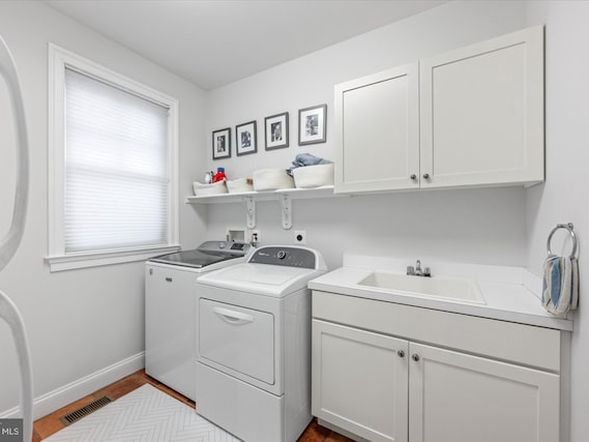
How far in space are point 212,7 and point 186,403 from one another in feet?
8.64

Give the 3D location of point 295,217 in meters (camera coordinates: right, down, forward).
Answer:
(0.00, -0.03, 2.28)

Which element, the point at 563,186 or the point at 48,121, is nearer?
the point at 563,186

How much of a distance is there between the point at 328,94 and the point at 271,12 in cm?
67

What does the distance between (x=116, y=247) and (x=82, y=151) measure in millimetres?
739

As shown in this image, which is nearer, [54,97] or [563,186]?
[563,186]

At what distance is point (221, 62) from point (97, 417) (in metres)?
2.78

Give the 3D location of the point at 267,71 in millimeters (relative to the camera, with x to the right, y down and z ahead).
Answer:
(-251, -1356, 2432)

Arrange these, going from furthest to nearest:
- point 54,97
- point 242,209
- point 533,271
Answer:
point 242,209 > point 54,97 > point 533,271

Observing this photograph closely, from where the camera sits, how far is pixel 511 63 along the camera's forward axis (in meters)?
1.30

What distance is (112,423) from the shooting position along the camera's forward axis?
1.59 metres

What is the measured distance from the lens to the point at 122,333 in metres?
2.06

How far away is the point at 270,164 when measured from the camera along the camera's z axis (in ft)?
7.97

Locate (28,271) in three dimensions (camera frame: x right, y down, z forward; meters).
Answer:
(-1.62, 0.31, 1.56)

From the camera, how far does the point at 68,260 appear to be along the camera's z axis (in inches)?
68.2

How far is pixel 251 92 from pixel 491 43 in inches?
72.8

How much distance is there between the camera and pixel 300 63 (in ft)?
7.39

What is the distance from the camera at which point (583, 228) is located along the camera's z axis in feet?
3.10

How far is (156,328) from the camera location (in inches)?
78.6

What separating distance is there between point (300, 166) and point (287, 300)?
3.25 ft

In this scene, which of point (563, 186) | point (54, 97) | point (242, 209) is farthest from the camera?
point (242, 209)

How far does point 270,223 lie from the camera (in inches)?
94.6
